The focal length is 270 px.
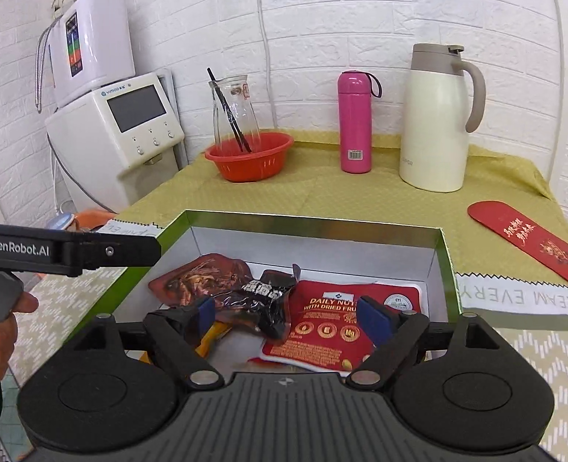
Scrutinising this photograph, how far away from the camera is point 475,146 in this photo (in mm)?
448

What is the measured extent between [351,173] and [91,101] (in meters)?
0.611

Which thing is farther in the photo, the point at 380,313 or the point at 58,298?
the point at 58,298

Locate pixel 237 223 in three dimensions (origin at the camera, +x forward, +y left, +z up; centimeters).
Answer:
(29.2, 5.0, 0.8)

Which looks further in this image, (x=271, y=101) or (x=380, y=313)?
(x=271, y=101)

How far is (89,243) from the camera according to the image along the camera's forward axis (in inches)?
4.59

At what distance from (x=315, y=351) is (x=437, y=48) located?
45.3 centimetres

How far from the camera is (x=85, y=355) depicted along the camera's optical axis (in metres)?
0.051

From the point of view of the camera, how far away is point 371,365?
60 millimetres

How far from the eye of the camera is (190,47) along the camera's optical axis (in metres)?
0.563

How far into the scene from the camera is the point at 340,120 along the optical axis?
1.601ft

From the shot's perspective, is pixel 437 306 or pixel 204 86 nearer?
pixel 437 306

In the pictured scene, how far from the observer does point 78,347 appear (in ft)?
0.189

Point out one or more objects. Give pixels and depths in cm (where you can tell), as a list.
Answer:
- brown meat snack packet (201, 277): 26.8 cm
- pink flask (356, 122): 46.9 cm
- white appliance (116, 120): 51.9 cm
- black crumpled packet (266, 297): 22.9 cm
- glass carafe (234, 109)
- yellow packet (209, 339)

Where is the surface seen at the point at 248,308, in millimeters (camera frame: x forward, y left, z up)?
(223, 30, -65)

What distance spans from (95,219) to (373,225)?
75.9cm

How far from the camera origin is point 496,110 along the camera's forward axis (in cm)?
38.9

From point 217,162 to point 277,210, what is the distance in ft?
0.584
